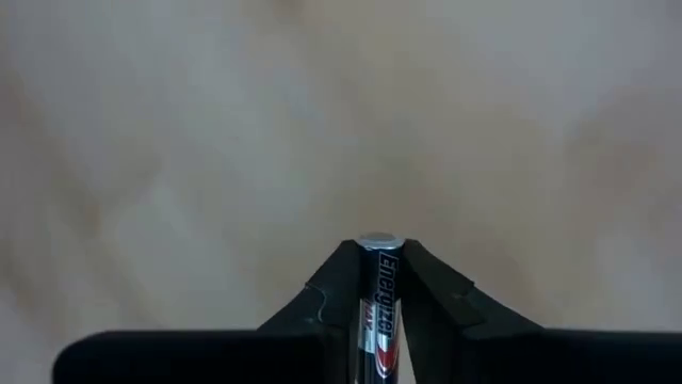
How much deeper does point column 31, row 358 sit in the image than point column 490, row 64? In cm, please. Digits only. 2.2
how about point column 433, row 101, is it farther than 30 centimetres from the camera no
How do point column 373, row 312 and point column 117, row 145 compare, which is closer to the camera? point column 373, row 312
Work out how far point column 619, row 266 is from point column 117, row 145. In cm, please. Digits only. 20.8
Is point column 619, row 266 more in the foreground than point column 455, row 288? no
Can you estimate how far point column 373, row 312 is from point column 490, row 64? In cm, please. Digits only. 10.3
